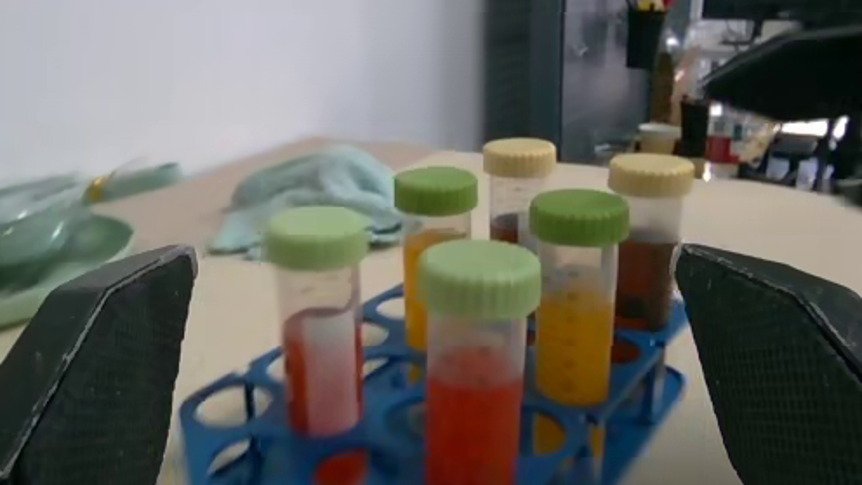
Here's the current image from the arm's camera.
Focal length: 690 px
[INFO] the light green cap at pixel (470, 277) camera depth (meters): 0.182
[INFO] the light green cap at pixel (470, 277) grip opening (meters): 0.033
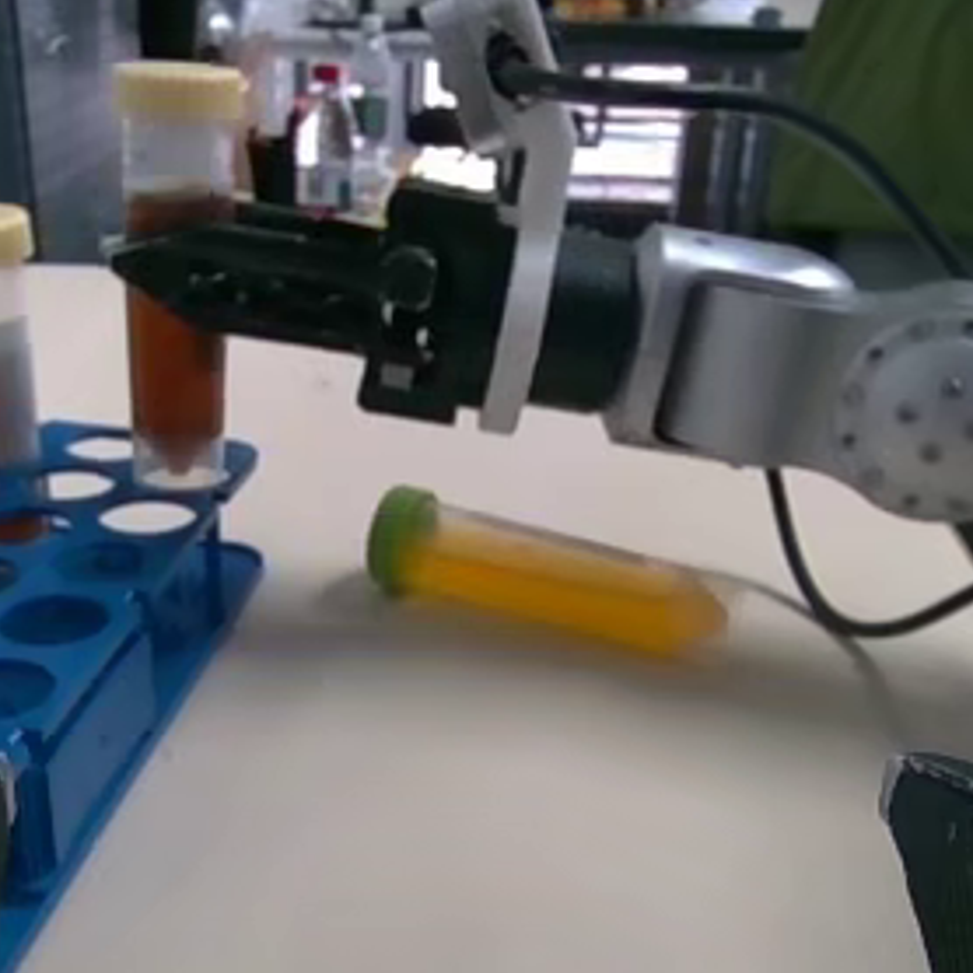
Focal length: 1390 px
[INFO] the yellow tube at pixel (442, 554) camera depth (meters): 0.432
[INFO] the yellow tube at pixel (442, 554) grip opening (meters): 0.028
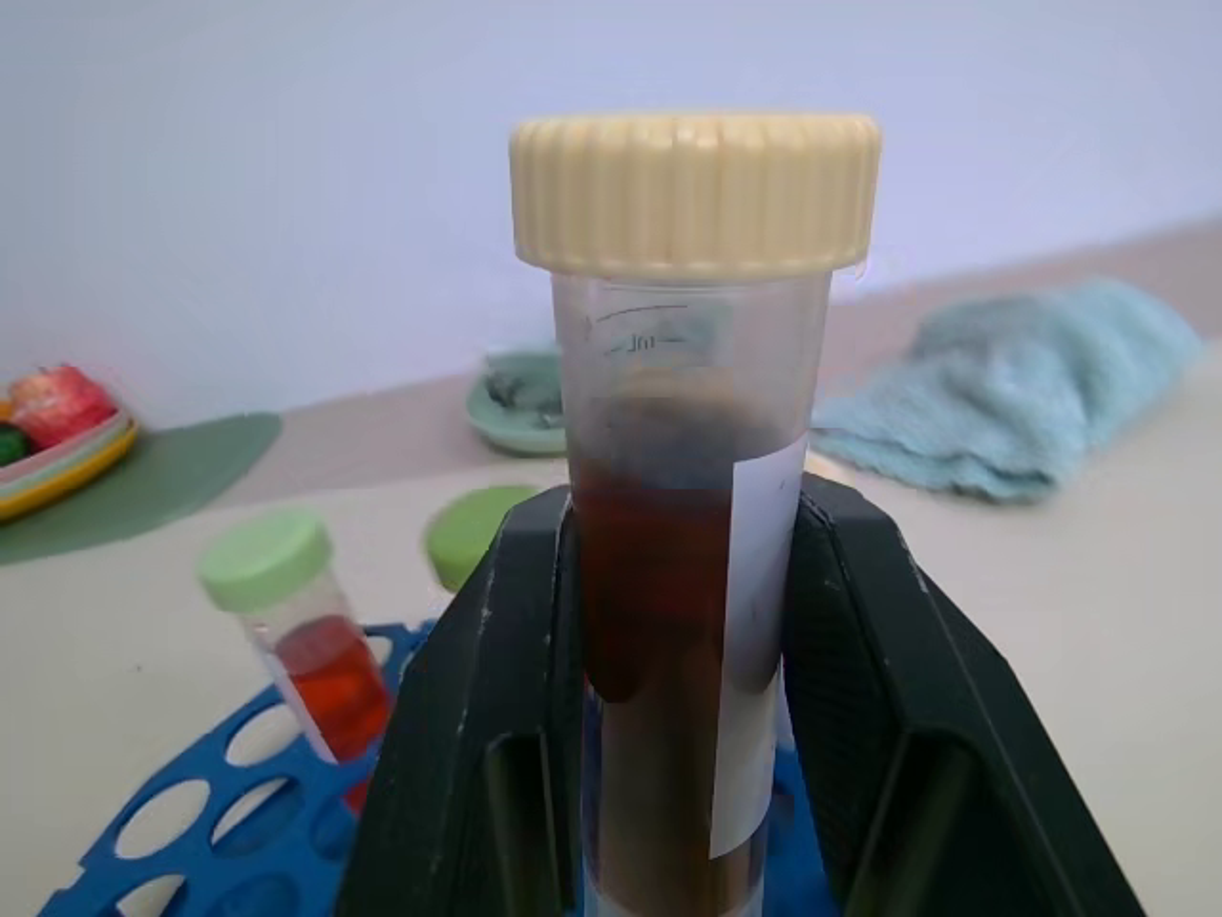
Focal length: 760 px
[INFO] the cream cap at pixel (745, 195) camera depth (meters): 0.060
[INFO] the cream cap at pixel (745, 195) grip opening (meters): 0.013
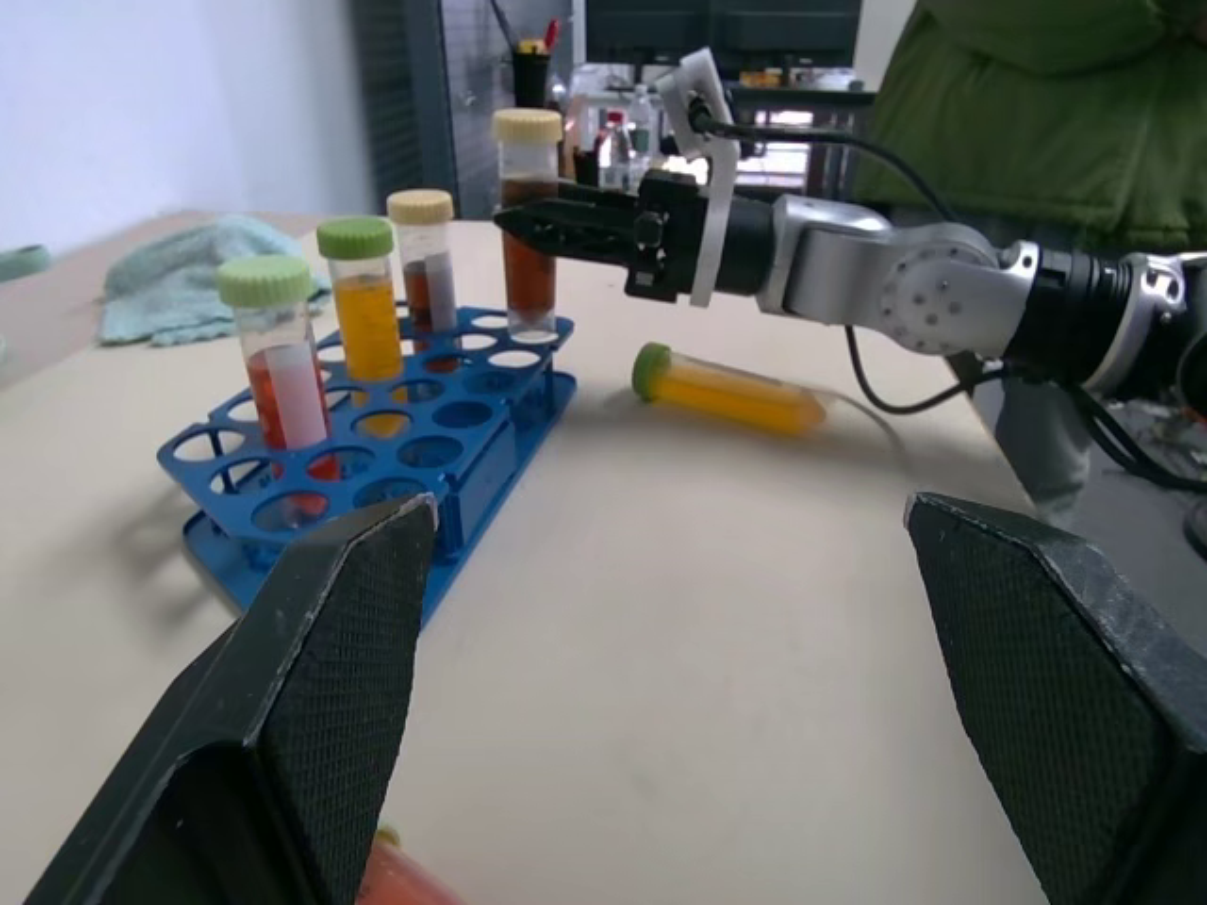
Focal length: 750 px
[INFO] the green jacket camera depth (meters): 0.862
